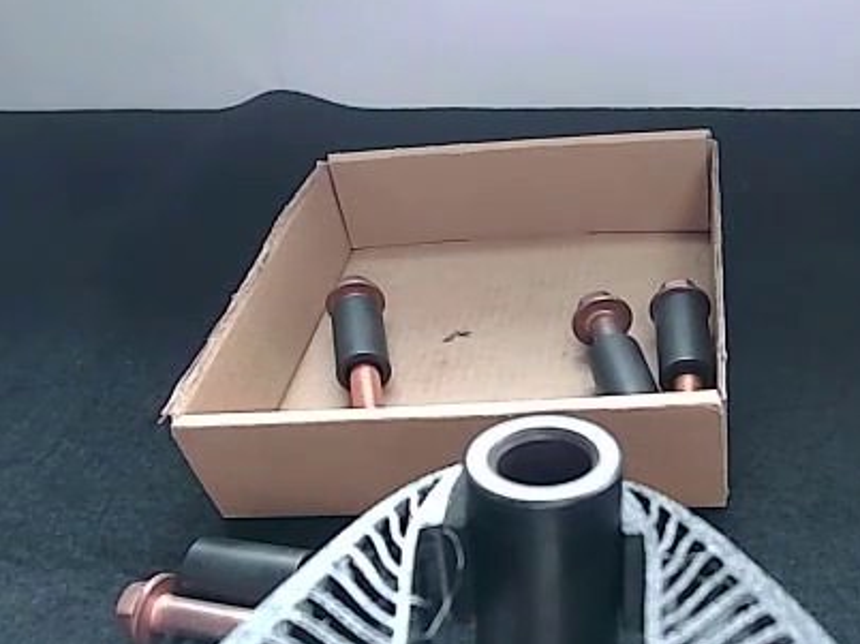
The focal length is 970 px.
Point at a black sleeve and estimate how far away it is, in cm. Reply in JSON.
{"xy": [542, 600], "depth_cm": 11.7}
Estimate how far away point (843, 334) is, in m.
0.338
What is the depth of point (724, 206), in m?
0.415
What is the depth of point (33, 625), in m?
0.286
